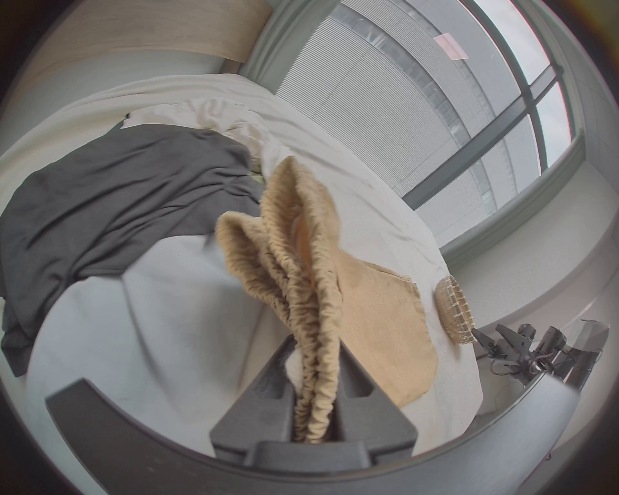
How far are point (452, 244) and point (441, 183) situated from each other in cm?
71.1

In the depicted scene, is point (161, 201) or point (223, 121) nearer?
point (161, 201)

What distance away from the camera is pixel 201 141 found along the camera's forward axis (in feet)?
0.527

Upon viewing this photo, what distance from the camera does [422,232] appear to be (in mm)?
936

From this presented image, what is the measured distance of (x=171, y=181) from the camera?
11.8 centimetres

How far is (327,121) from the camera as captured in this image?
90.3cm

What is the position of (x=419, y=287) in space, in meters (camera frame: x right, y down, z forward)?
(0.342, 0.124, 0.446)

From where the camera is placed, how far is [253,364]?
0.132 meters

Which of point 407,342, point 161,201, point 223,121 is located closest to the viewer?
point 161,201

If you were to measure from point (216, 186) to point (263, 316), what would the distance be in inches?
5.67

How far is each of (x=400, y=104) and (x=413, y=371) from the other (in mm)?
1216

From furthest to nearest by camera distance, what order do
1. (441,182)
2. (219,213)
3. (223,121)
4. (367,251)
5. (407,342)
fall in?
(441,182)
(367,251)
(407,342)
(223,121)
(219,213)

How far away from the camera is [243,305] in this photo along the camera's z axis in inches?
5.72

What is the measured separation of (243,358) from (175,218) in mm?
137

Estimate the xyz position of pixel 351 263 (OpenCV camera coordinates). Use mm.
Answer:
(71, 27, 268)

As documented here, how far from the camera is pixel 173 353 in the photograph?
84mm

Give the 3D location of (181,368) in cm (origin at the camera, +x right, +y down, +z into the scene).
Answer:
(-9.0, 8.6, 8.3)

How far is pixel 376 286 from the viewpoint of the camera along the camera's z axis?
0.283m

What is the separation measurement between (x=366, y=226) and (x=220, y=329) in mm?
398

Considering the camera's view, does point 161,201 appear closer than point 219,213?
Yes

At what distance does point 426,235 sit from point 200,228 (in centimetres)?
125.8

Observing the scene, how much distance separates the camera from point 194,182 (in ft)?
0.440

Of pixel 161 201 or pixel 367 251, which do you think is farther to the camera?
pixel 367 251
